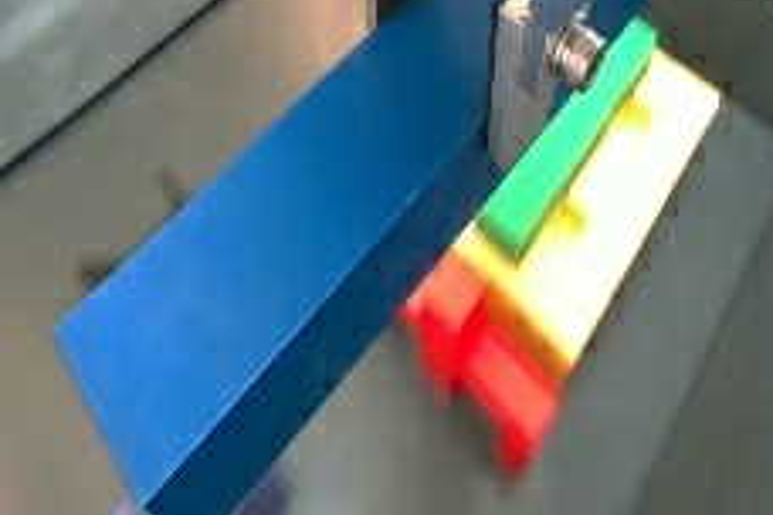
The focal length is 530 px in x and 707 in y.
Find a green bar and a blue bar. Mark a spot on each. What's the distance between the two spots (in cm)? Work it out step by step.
Green bar: at (527, 198), depth ~ 37.2 cm
Blue bar: at (222, 340), depth ~ 10.4 cm
Difference in the image plane ~ 11.4 cm
Depth difference = 37.2 - 10.4 = 26.8 cm
Distance = sqrt(difference in the image plane**2 + depth difference**2) = sqrt(11.4**2 + 26.8**2) = 29.1 cm
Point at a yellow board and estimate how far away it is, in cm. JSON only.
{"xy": [567, 279], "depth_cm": 37.6}
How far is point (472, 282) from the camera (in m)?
0.324
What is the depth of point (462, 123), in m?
0.127
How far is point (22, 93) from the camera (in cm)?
48.3
